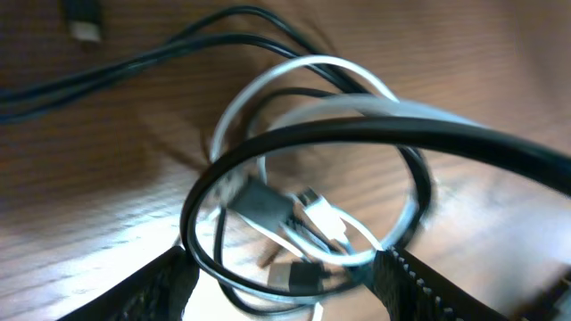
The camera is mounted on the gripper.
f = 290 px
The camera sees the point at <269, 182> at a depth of 15 centimetres.
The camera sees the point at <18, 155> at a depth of 10 centimetres.
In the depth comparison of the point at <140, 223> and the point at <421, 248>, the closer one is the point at <140, 223>.
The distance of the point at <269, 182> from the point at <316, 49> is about 7 centimetres.
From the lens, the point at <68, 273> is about 11 centimetres away.
